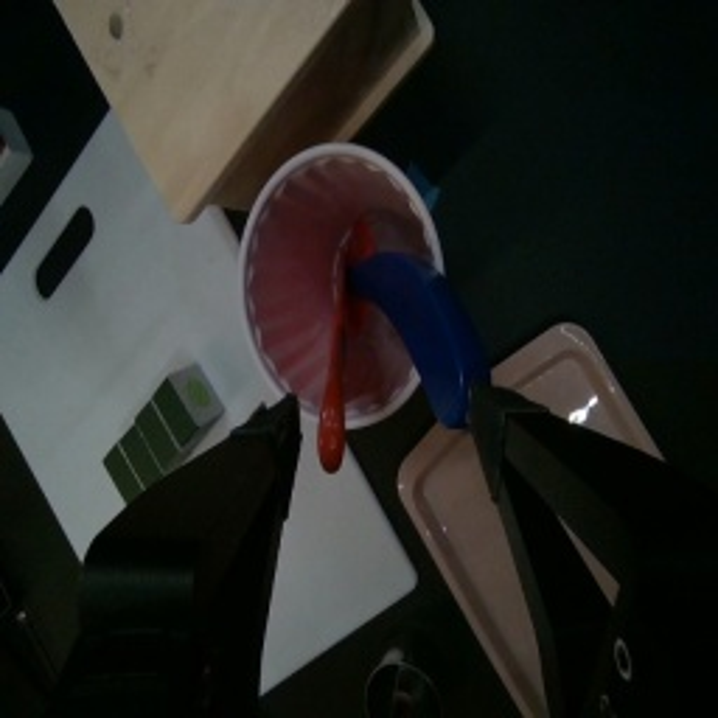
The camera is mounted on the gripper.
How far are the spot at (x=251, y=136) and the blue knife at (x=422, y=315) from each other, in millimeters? Approximately 106 millimeters.
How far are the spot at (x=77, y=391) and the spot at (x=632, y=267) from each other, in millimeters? Approximately 442 millimeters.
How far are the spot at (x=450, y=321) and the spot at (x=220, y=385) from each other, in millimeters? Approximately 235 millimeters.
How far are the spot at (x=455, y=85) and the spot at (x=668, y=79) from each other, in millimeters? Approximately 122 millimeters.
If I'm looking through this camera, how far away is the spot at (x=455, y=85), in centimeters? Approximately 28.2 centimeters.
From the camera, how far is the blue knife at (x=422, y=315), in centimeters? Approximately 18.1 centimeters.
